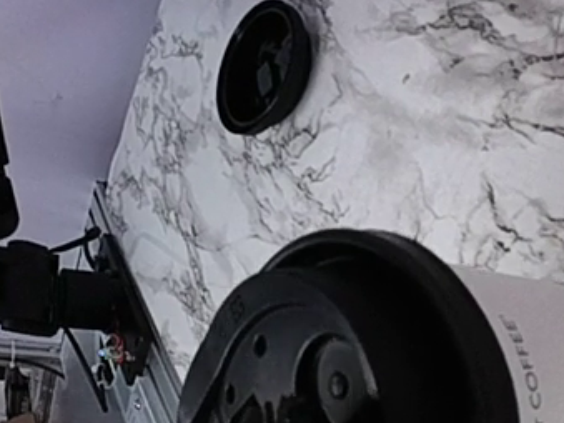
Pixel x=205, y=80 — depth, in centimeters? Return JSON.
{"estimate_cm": 47.6}

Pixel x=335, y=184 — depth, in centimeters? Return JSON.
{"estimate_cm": 30.5}

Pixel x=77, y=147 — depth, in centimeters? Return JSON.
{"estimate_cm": 71.6}

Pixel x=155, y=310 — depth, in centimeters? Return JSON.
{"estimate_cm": 50.6}

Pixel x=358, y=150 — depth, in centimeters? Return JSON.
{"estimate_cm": 29.2}

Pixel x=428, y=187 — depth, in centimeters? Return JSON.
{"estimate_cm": 24.8}

